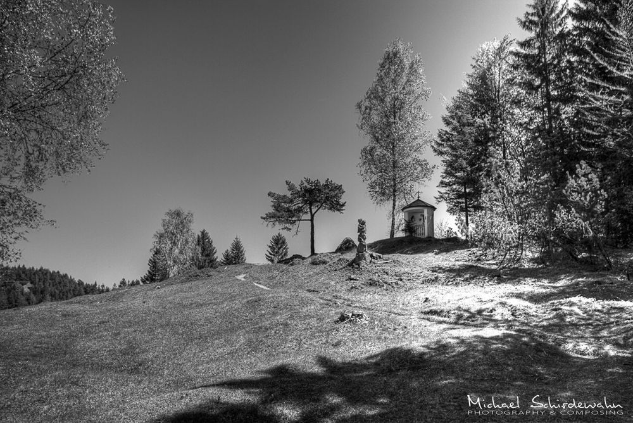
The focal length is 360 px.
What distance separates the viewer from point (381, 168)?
38094mm

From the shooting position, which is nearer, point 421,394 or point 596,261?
point 421,394

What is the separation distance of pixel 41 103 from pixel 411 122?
32.4m

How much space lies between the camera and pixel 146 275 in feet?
247

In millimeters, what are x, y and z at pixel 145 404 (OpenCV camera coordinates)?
(-3707, 4188, 7879)

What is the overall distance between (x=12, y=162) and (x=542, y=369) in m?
17.9

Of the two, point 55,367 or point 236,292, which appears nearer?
point 55,367

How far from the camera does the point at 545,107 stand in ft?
84.3

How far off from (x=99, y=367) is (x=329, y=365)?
724 centimetres

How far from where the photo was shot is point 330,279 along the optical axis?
24.0 metres

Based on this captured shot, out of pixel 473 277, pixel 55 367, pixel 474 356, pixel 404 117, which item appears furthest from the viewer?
pixel 404 117

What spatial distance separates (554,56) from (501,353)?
24469 mm

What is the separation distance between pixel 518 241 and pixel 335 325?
53.0ft

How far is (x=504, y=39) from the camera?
1172 inches

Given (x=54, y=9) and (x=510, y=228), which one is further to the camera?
(x=510, y=228)

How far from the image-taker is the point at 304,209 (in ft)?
140

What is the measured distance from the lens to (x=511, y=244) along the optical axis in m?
24.0

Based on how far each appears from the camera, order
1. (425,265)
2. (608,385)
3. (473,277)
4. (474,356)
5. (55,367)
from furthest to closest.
(425,265), (473,277), (55,367), (474,356), (608,385)

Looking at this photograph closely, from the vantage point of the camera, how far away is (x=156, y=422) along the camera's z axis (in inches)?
262

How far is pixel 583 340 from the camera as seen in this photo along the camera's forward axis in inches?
414

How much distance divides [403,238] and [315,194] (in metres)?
11.1

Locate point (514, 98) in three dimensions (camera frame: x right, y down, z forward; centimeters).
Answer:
(1493, -853, 2738)

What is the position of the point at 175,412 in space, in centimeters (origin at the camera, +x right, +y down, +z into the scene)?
(-271, 386, 696)
